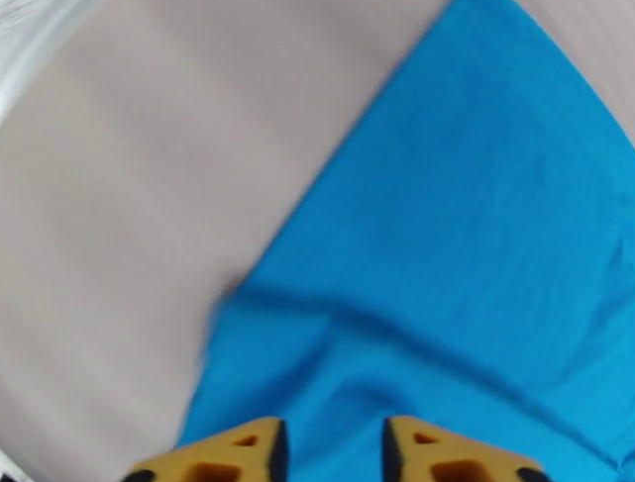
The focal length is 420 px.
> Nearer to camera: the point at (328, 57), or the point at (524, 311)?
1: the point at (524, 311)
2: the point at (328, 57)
2: the point at (328, 57)
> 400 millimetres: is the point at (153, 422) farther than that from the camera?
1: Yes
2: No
2: No
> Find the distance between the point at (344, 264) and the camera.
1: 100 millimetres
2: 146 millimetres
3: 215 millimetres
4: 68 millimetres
3: 215 millimetres
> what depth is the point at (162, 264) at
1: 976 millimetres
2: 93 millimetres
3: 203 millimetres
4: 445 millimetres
3: 203 millimetres
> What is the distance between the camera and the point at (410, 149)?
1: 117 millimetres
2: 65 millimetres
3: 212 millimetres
3: 212 millimetres
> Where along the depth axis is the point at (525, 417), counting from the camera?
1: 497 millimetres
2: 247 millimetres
2: 247 millimetres
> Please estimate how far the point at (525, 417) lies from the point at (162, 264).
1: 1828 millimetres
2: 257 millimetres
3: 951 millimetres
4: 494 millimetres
2: 257 millimetres
